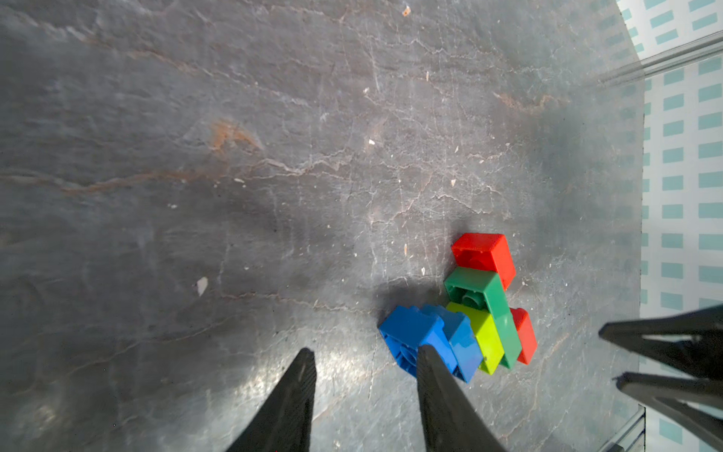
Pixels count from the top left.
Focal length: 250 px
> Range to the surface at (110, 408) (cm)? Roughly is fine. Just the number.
9
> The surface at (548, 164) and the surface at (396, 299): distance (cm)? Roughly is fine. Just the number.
25
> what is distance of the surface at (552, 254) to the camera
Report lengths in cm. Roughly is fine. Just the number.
29
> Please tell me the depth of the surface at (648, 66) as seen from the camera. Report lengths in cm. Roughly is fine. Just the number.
59
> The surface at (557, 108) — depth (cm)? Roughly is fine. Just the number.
30
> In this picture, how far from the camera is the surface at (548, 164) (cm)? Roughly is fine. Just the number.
28
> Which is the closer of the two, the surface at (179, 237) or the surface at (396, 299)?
surface at (179, 237)
